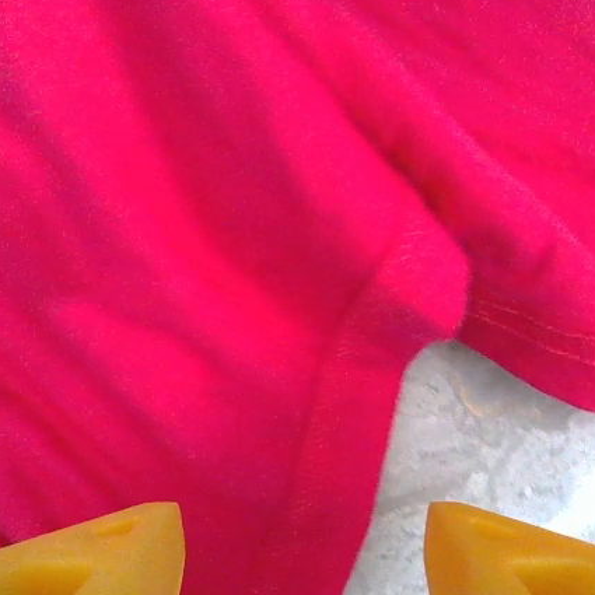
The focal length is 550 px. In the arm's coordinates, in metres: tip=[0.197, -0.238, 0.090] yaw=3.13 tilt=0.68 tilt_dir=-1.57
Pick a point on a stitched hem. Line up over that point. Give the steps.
Stitched hem: pixel (331, 452)
Where the gripper would land: (306, 501)
Offset right in the picture: about 0.007 m
Offset up in the picture: about 0.014 m
Picture right, in the arm's axes = (cos(yaw), sin(yaw)) = (cos(3.13), sin(3.13)) = (-1.000, 0.012)
Picture up, in the arm's axes = (-sin(yaw), cos(yaw)) = (-0.012, -1.000)
Move = offset right * picture right + offset up * picture up = 0.007 * (-1.000, 0.012) + 0.014 * (-0.012, -1.000) = (-0.007, -0.014) m
Target = tip + move = (0.197, -0.238) + (-0.007, -0.014) = (0.190, -0.252) m
Distance to move = sqrt((-0.007)^2 + (-0.014)^2) = 0.016 m
Lined up before the move (within 0.02 m)? 0.016 < 0.02, so yes
